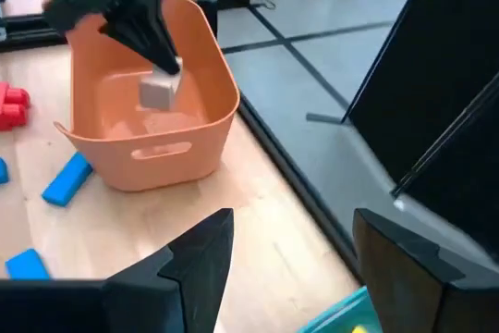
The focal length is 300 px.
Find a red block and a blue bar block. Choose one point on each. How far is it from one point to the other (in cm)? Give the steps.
Red block: pixel (7, 104), depth ≈ 39.0 cm
Blue bar block: pixel (58, 193), depth ≈ 34.2 cm
Offset in the image plane ≈ 15.1 cm
Depth offset = 39.0 − 34.2 = 4.8 cm
Total distance = √(offset in the image plane² + depth offset²) = √(15.1² + 4.8²) = 15.8 cm
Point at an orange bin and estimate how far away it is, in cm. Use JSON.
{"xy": [140, 158], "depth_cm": 31.2}
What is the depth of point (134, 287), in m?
0.04
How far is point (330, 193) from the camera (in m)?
1.45
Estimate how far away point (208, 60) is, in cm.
42.1
